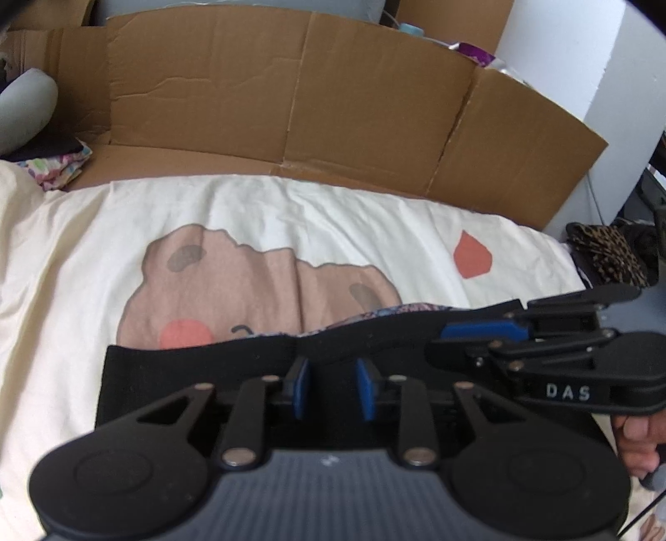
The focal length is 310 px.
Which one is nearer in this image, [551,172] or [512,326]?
[512,326]

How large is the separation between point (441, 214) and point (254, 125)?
0.901 ft

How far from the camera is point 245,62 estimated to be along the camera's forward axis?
11.84 inches

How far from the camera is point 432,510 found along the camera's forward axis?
0.136 ft

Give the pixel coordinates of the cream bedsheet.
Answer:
[258,208]

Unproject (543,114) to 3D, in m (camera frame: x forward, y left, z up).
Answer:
(0.281, -0.277, 0.225)

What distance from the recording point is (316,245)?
0.263 meters

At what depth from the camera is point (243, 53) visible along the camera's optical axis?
0.291 m

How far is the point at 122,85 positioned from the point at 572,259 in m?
0.750

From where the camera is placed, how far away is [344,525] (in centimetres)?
4.0

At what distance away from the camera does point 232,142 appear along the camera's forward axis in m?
0.380

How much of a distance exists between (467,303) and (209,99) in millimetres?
402

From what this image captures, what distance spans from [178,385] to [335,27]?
1.276 ft

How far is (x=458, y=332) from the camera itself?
0.577ft

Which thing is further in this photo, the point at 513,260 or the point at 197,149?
the point at 197,149

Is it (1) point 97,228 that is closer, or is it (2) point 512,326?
(2) point 512,326

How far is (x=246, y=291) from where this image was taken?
21.1 centimetres

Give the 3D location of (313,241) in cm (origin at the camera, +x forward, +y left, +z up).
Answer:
(26.6, 1.6, 3.9)
